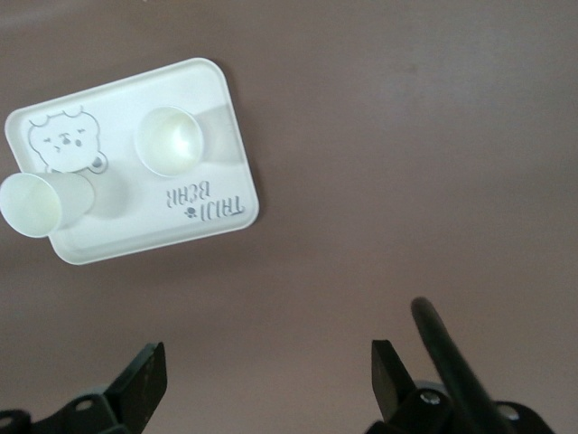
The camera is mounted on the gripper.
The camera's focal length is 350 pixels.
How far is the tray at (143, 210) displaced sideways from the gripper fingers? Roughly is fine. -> left by 19cm
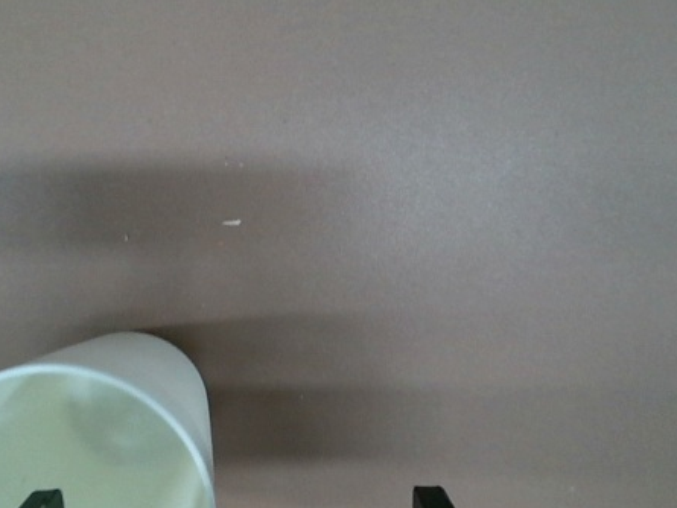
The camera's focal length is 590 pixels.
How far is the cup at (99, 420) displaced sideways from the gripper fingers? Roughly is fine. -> left by 6cm
